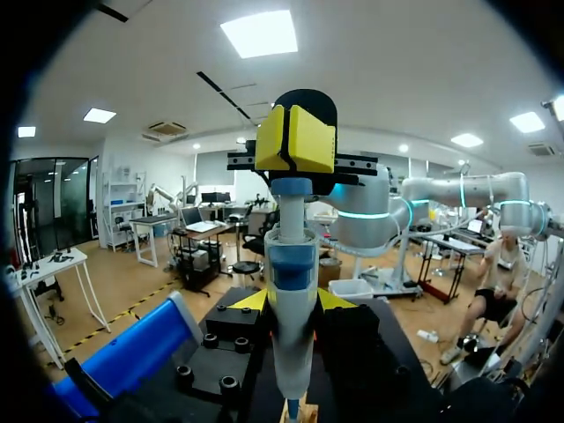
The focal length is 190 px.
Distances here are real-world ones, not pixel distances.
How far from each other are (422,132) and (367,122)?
4.074 feet

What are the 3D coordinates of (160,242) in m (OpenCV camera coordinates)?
(-3.052, 0.524, 3.602)

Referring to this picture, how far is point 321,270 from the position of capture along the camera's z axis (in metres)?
2.311

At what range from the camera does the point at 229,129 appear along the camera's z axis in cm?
363.1

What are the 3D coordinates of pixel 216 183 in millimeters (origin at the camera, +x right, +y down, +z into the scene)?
(-2423, -1192, 5664)

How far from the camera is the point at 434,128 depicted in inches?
95.51

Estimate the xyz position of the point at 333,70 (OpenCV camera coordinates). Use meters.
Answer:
(0.480, -1.690, 1.573)

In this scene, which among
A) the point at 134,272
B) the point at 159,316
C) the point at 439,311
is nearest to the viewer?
the point at 159,316

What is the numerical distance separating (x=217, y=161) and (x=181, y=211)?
418.3 cm

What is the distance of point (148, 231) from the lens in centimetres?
363.0

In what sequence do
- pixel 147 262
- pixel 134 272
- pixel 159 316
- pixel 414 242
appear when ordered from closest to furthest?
pixel 159 316 → pixel 134 272 → pixel 147 262 → pixel 414 242

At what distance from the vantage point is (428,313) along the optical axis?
147.4 centimetres

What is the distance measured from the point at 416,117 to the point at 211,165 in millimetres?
5763

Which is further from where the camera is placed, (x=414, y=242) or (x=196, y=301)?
(x=414, y=242)

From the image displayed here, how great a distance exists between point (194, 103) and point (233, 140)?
6.968ft

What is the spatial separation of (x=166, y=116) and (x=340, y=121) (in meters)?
3.287

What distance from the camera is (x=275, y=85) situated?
199.9cm

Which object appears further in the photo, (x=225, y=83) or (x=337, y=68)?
(x=225, y=83)

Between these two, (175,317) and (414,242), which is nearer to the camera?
(175,317)

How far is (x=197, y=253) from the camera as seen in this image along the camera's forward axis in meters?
2.449

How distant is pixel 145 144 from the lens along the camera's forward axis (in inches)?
138.56

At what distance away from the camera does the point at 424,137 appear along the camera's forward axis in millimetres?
3013

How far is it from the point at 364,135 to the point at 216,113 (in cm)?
302.6
